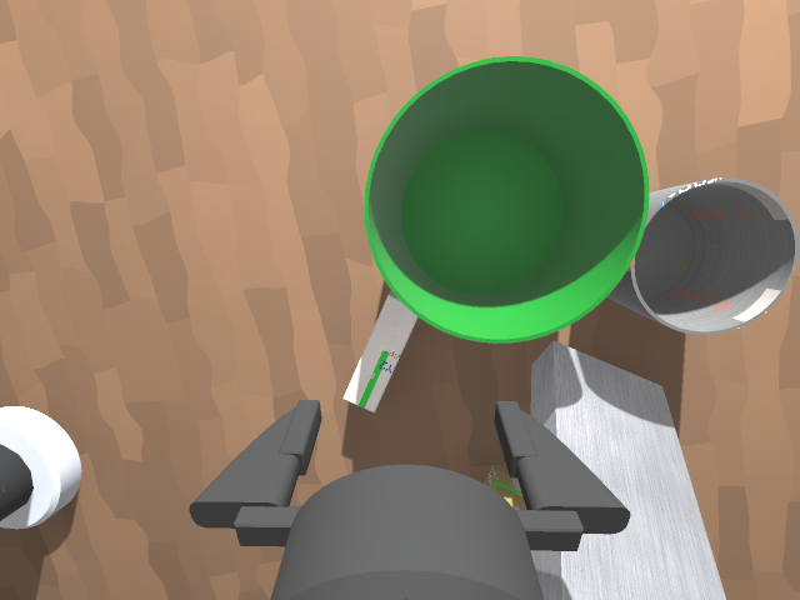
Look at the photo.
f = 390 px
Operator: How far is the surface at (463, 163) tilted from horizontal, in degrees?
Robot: About 0 degrees
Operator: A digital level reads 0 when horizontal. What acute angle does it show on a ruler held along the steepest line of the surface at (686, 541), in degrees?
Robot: About 59 degrees
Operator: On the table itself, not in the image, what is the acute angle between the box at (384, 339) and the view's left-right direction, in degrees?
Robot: About 66 degrees
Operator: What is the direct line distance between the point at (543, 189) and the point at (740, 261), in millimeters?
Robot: About 102 mm
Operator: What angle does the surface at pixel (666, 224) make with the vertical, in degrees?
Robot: About 90 degrees
